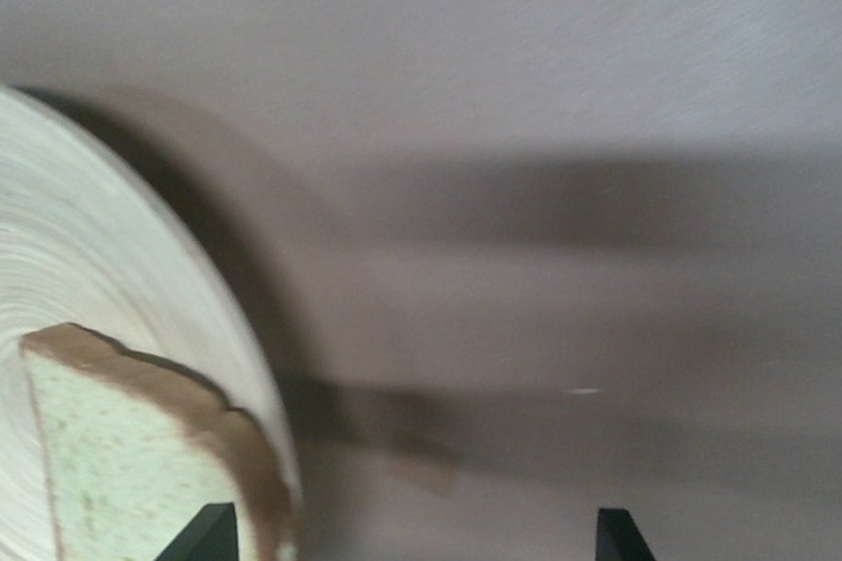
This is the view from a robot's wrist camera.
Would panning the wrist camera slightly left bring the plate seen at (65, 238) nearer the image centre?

Yes.

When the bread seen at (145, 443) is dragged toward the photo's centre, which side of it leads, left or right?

Right.

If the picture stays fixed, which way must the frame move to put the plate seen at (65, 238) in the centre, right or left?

Left.

